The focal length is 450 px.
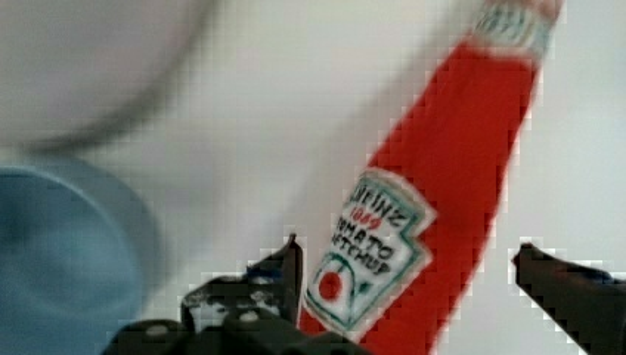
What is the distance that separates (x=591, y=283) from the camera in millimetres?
128

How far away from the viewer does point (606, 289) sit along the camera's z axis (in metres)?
0.123

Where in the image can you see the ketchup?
(434, 206)

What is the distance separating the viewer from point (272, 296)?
0.372ft

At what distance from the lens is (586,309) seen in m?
0.129

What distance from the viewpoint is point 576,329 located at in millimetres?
134

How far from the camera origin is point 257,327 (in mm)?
97

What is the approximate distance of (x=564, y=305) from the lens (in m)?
0.138

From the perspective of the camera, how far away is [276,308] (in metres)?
0.110
